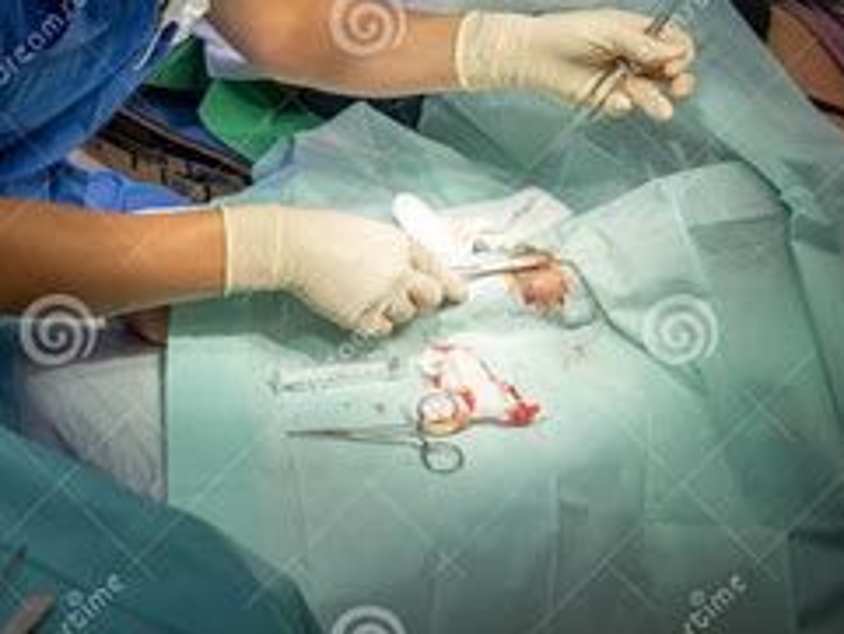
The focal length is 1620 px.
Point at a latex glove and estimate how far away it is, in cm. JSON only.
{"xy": [334, 267], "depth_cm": 108.5}
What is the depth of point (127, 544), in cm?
86.7
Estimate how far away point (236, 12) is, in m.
1.358
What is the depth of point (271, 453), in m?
1.037
